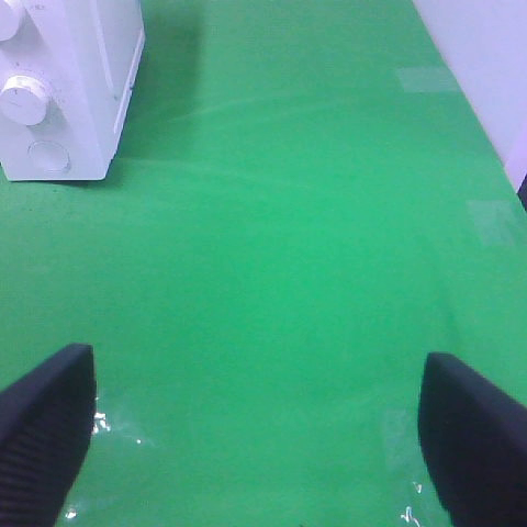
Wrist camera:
<question>gripper has to go left to reach the round button at <25, 99>? Answer yes or no.</question>
<answer>yes</answer>
<question>Along the gripper's pointing direction, how far is the fingertip plane from the round button at <25, 99>? Use a full sentence.</question>
<answer>The gripper's remaining advance to be level with the round button at <25, 99> is 35 cm.</answer>
<question>How far vertically does the round button at <25, 99> sit from the gripper's forward line, in the gripper's own frame? Use a full sentence.</question>
<answer>In the tool frame, the up-or-down offset from the tool line to the round button at <25, 99> is 2 cm up.</answer>
